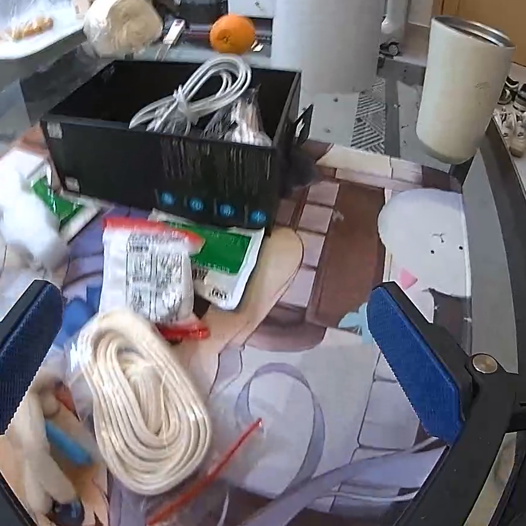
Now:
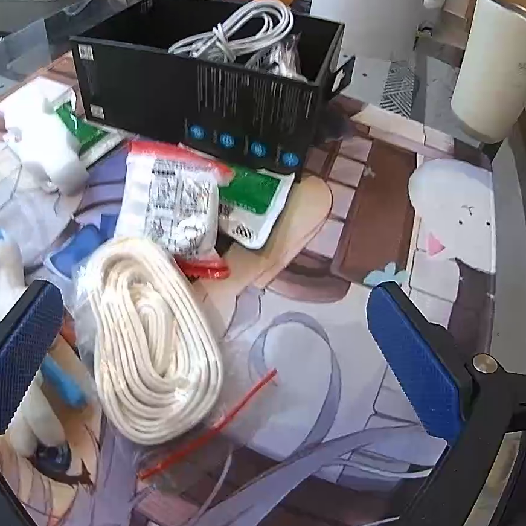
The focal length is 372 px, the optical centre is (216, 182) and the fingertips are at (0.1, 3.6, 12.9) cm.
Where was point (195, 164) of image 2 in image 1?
[166, 236]
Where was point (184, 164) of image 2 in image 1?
[156, 237]
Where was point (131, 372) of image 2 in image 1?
[127, 433]
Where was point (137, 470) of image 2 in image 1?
[145, 517]
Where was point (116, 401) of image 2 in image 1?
[118, 458]
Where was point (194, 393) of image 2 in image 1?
[187, 446]
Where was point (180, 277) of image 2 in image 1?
[163, 343]
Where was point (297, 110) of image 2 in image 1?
[258, 171]
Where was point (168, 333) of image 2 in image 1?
[157, 396]
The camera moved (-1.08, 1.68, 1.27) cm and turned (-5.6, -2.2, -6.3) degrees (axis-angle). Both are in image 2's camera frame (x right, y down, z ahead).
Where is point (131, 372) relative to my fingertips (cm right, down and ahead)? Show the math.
Same point in image 1: (127, 433)
Lens distortion: too large to triangulate
Estimated depth ≈ 13.3 cm
Right of the camera ≈ -3.4 cm
Down from the camera ≈ 7.7 cm
Offset = (right, down, depth) - fingertips = (-3.4, 7.7, 13.3) - (0.1, 3.6, 12.9) = (-3.5, 4.1, 0.4) cm
Between the fingers? no
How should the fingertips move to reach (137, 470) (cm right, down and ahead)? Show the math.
Same point in image 1: (145, 517)
Lens distortion: too large to triangulate
Estimated depth ≈ 11.8 cm
Right of the camera ≈ -3.3 cm
Down from the camera ≈ 12.0 cm
Offset = (right, down, depth) - fingertips = (-3.3, 12.0, 11.8) - (0.1, 3.6, 12.9) = (-3.4, 8.4, -1.1) cm
Between the fingers? no
